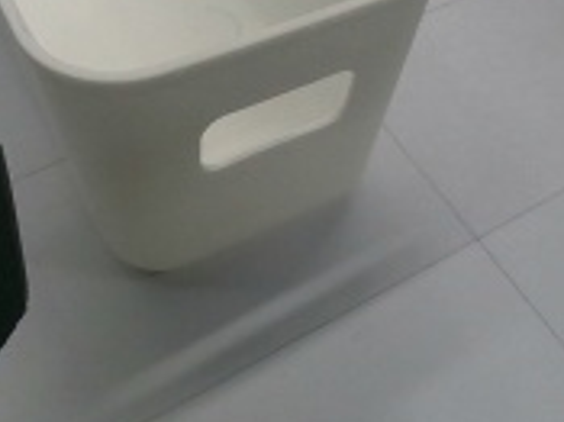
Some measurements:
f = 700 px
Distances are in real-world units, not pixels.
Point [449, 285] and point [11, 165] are 14.6 centimeters apart.
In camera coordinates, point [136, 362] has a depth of 19.5 centimeters.
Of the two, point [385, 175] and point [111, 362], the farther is point [385, 175].
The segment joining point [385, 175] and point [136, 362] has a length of 10.1 centimeters.
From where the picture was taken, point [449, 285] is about 21.4 centimeters away.
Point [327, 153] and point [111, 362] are 8.4 centimeters apart.
